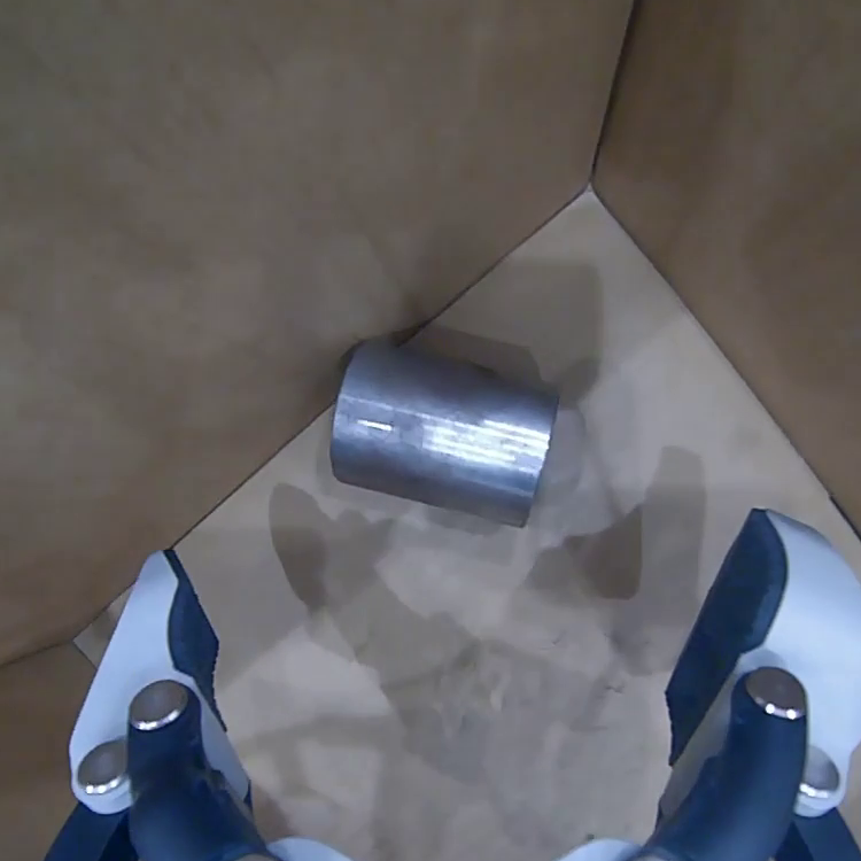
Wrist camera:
Question: real length of the grey metal cylinder located at (432,429)?
[A] 51 mm [B] 28 mm
Answer: A

Question: How broad is the grey metal cylinder located at (432,429)?
[A] 36 mm [B] 18 mm [C] 9 mm
Answer: A

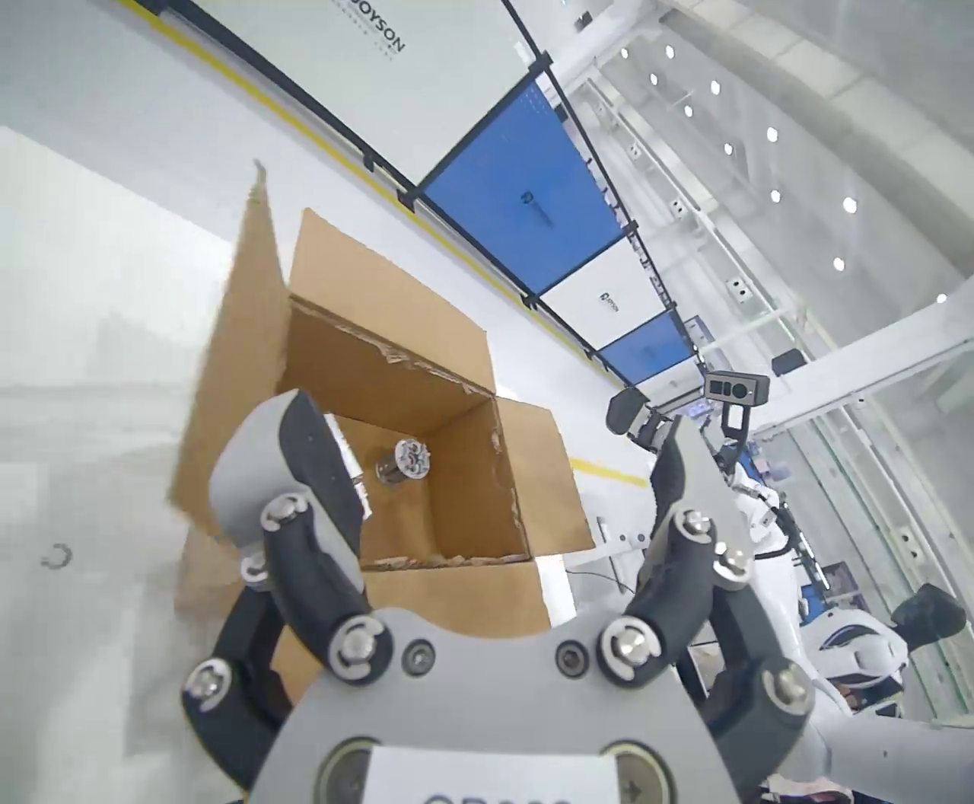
Question: real length of the cylinder located at (407,461)?
[A] 107 mm [B] 53 mm [C] 75 mm [D] 151 mm
Answer: C

Question: How broad is the cylinder located at (407,461)?
[A] 50 mm [B] 18 mm [C] 85 mm [D] 30 mm
Answer: A

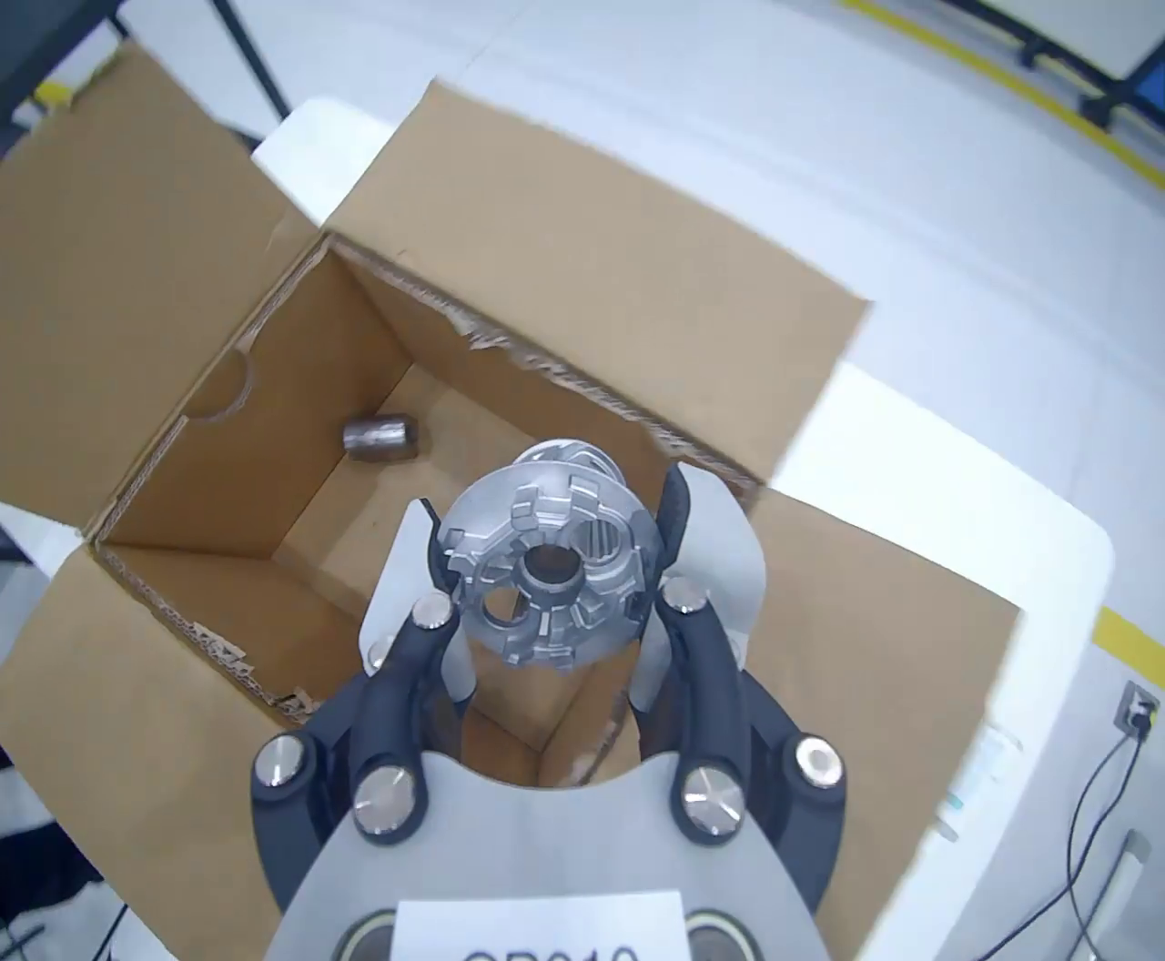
Question: real length of the short metal cylinder located at (390,435)?
[A] 112 mm [B] 62 mm [C] 34 mm
Answer: B

Question: How broad is the short metal cylinder located at (390,435)?
[A] 27 mm [B] 38 mm
Answer: B

